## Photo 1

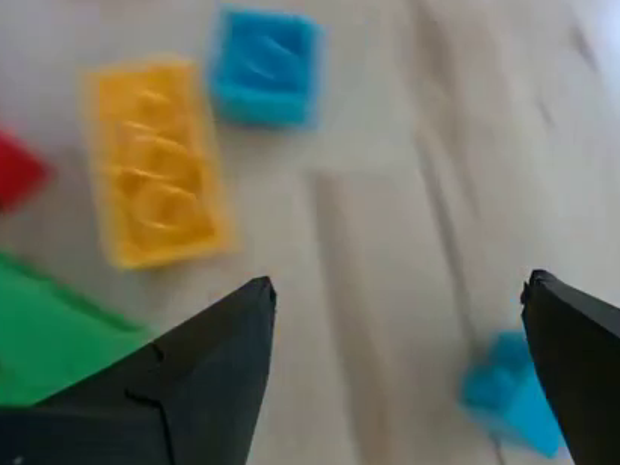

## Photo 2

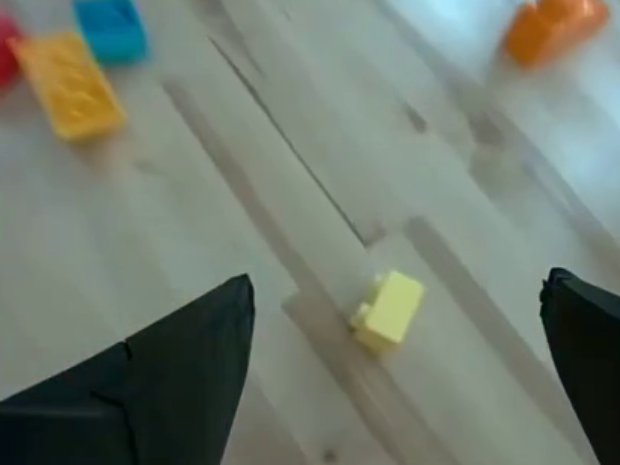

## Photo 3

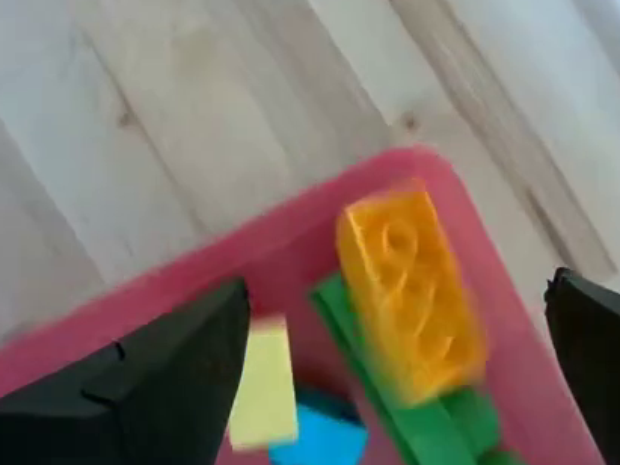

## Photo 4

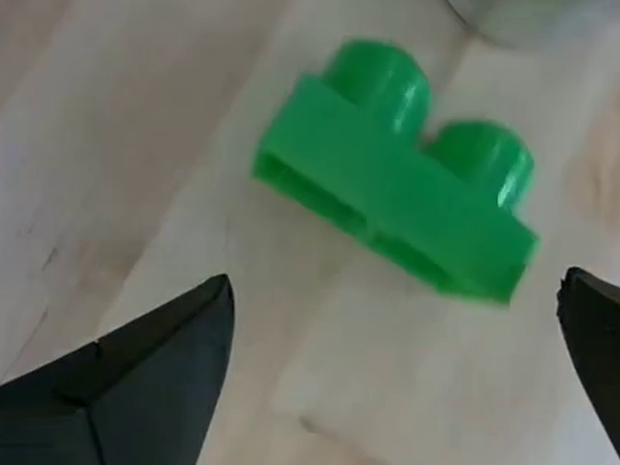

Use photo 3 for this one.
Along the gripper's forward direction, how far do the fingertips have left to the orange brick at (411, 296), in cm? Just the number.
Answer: 5.1
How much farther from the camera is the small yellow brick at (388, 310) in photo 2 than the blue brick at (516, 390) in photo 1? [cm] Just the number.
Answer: 10.3
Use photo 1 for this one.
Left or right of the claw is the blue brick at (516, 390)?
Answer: right
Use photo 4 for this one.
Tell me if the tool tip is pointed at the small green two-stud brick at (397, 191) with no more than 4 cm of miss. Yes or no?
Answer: yes
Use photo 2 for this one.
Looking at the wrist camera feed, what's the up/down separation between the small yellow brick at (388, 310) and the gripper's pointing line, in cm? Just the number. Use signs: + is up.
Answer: -7.0
